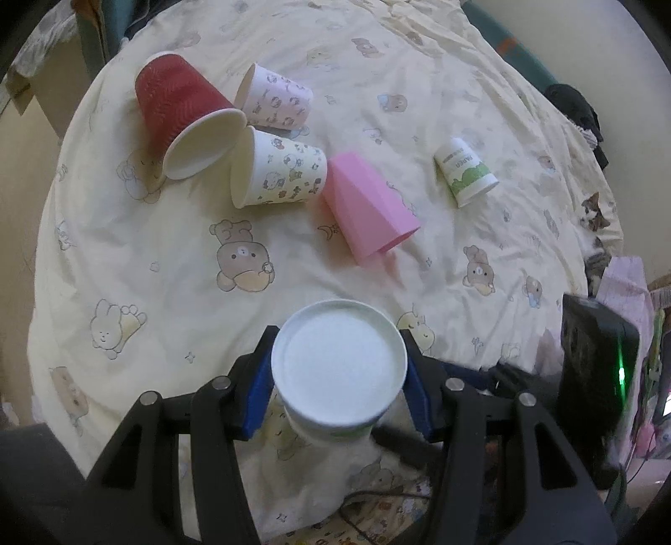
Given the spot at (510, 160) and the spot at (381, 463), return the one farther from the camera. the spot at (510, 160)
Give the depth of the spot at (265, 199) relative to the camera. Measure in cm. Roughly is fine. 20 centimeters
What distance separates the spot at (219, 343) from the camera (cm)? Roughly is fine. 18 centimeters
